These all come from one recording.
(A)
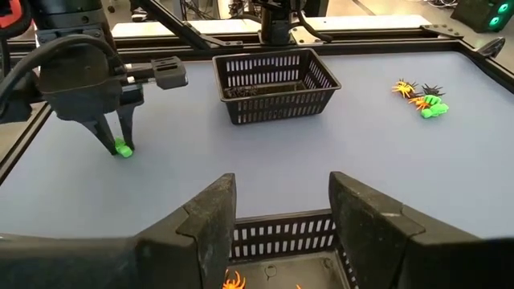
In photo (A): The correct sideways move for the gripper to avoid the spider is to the left.
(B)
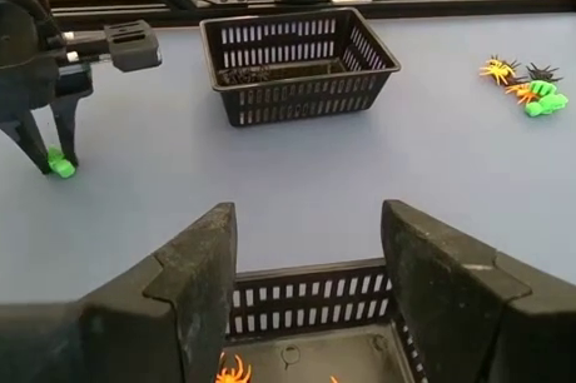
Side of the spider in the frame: right.
